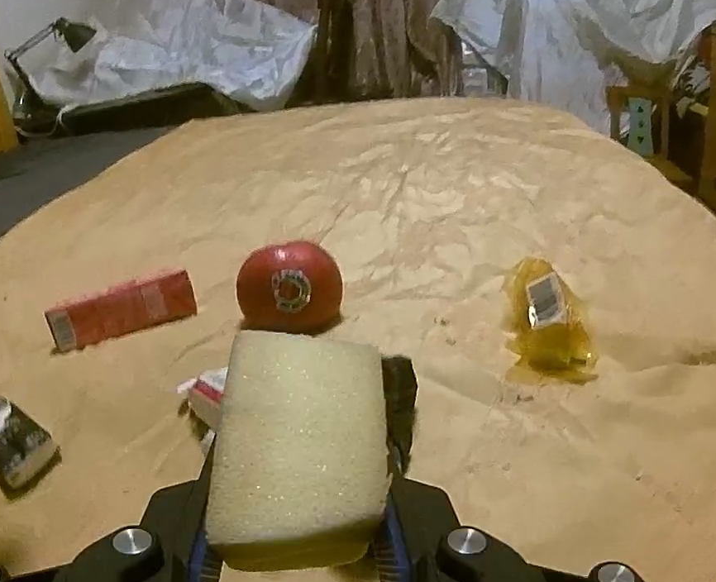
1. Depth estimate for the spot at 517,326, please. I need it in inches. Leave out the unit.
14.0
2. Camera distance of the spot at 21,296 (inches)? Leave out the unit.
18.7
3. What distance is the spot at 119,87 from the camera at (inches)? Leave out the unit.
68.3
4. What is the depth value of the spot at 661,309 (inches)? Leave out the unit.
14.5
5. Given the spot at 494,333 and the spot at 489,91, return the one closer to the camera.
spot at 494,333
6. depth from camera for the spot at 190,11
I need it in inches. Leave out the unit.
78.8
